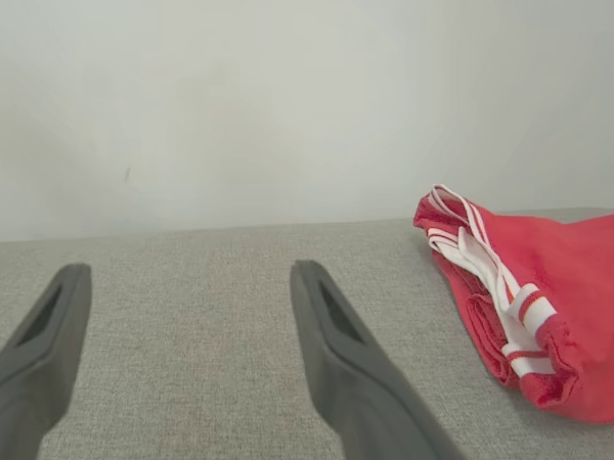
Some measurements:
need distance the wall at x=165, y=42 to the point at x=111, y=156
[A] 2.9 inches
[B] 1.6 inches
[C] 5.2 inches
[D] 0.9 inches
C
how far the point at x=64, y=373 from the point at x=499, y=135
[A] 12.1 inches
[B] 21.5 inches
B
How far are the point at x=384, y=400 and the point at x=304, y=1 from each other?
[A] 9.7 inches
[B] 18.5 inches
B
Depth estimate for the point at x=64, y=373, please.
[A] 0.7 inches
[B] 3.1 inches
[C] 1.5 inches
B
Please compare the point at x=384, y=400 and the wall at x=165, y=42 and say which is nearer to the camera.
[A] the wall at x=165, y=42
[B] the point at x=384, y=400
B
